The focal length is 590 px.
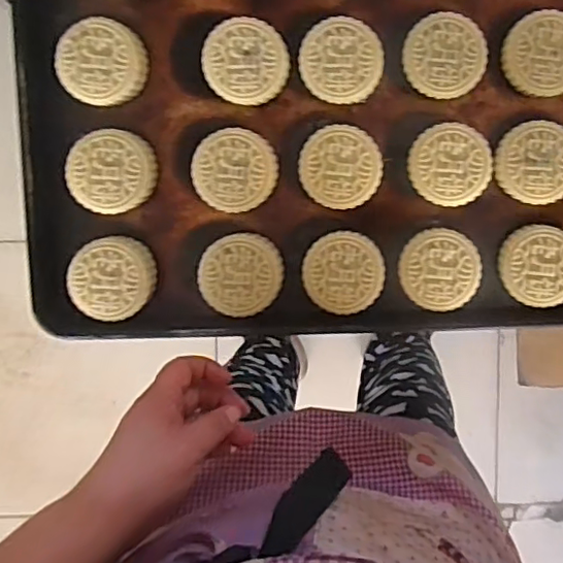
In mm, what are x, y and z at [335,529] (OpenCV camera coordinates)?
(43, 176, 453)

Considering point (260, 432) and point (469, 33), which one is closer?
point (469, 33)

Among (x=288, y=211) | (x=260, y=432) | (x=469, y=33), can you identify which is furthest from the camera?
(x=260, y=432)

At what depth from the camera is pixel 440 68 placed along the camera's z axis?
1.545 feet

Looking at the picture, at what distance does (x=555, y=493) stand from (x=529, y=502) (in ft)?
0.200

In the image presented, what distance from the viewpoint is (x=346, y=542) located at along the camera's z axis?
43.9cm

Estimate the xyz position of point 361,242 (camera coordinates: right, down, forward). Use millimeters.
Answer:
(72, -35, 517)

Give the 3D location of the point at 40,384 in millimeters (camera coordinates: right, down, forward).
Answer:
(-499, 207, 1414)

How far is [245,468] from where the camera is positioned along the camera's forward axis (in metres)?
0.601

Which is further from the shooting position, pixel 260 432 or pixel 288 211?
pixel 260 432

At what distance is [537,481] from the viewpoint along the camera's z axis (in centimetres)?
130.8

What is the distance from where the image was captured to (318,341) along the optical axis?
128.5 cm

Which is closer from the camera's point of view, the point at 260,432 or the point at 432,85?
the point at 432,85

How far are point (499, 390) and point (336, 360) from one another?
0.365m

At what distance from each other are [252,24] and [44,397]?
1.139 meters

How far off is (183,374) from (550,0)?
0.444 m

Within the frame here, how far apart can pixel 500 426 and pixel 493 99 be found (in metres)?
0.981

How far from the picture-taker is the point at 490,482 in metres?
1.321

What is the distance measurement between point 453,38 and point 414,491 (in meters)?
0.415

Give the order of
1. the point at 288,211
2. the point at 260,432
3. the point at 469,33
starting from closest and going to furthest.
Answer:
the point at 469,33 → the point at 288,211 → the point at 260,432

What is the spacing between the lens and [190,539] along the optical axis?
0.445 meters

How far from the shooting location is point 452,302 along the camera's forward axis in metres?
0.513

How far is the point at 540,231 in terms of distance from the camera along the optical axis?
490 mm
